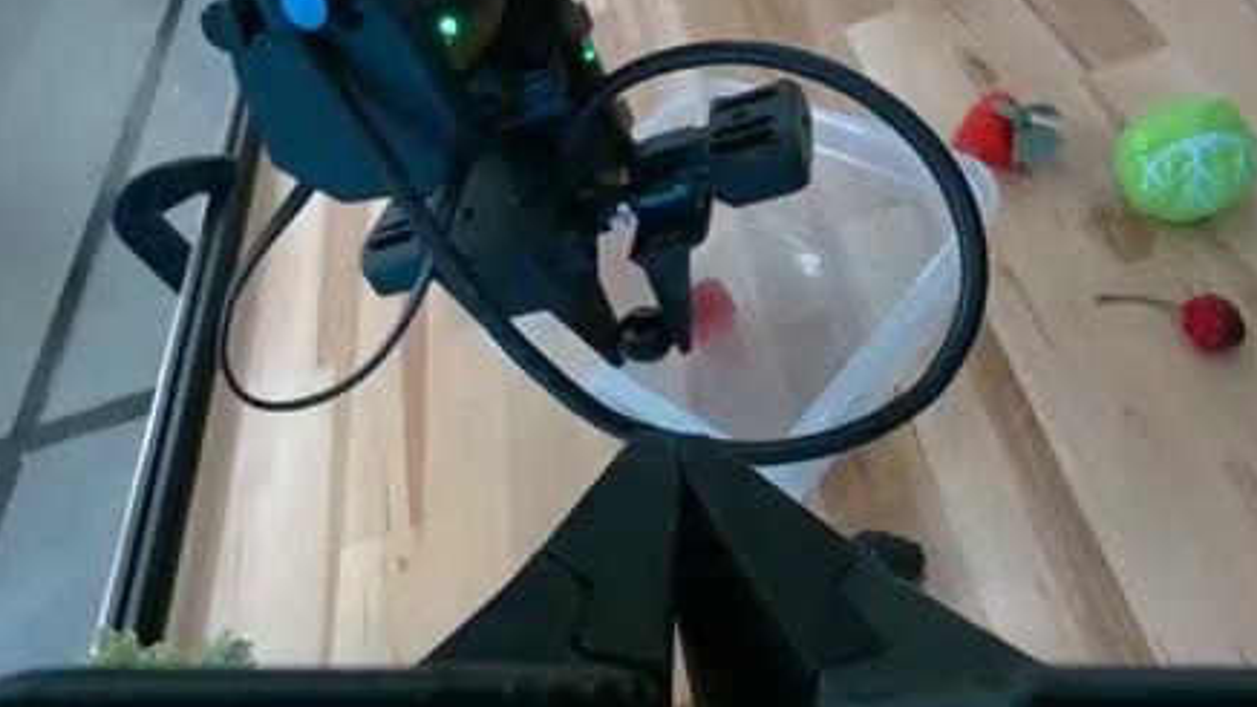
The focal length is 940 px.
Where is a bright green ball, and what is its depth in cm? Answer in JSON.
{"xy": [1186, 163], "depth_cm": 35.8}
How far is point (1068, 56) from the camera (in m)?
0.460
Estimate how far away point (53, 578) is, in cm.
174.3
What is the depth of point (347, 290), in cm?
54.7
